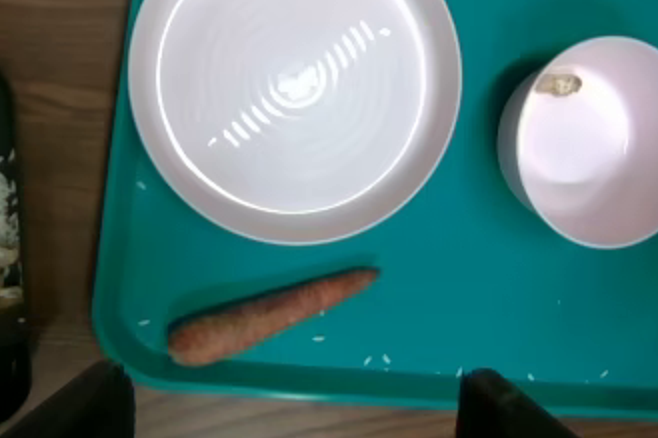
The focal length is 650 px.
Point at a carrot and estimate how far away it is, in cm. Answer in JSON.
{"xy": [223, 333], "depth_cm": 35.8}
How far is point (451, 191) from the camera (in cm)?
40.0
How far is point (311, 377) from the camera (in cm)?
38.4
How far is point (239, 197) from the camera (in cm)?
37.0
